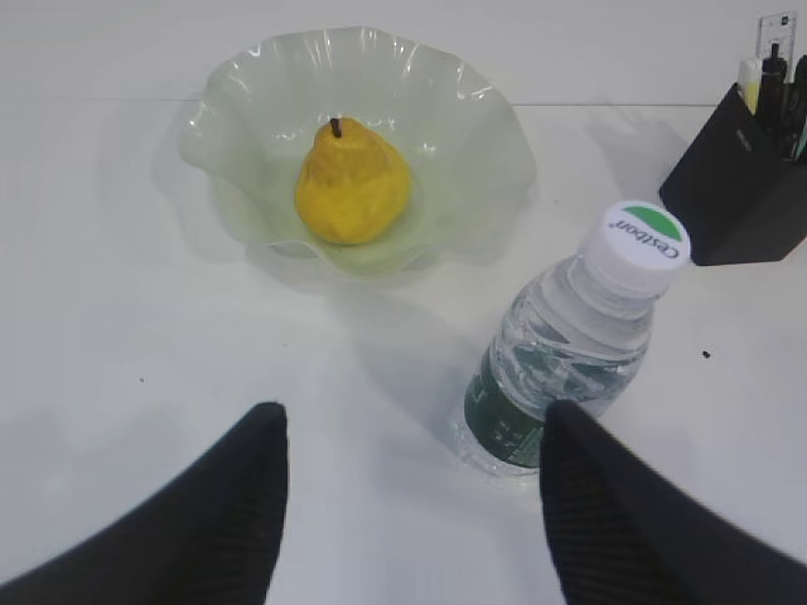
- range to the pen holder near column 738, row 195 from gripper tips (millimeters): 359
